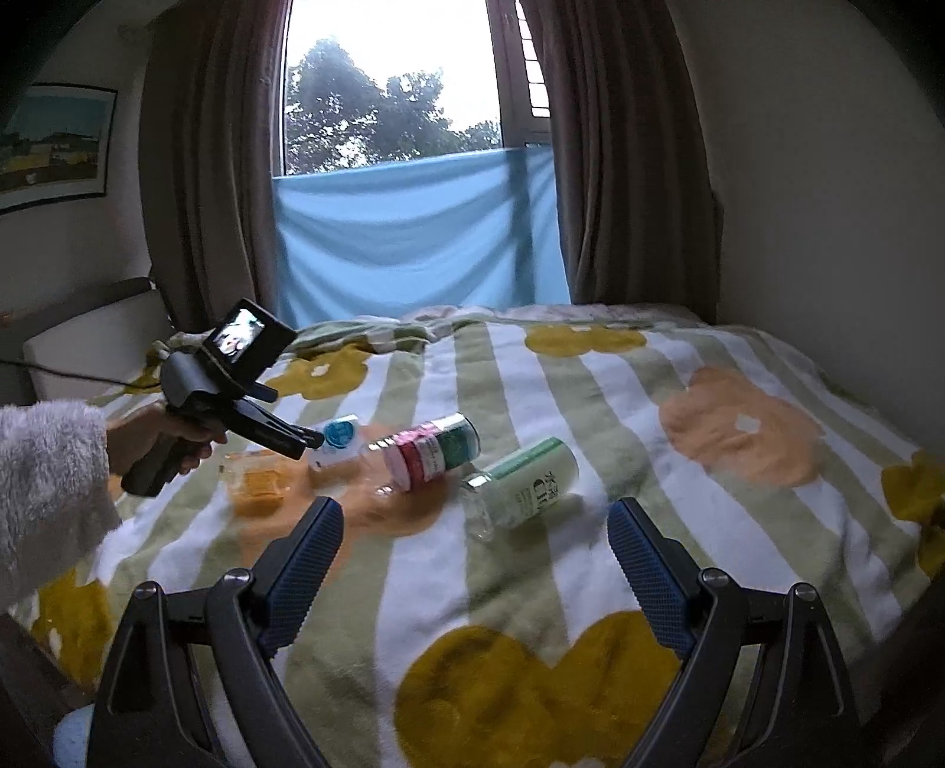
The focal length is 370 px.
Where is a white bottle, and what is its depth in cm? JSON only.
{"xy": [523, 484], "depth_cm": 30.7}
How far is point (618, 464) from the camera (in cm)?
37.7
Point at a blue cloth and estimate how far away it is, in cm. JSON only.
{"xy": [391, 238], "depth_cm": 117.2}
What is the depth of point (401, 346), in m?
0.785
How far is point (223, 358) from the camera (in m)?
0.257
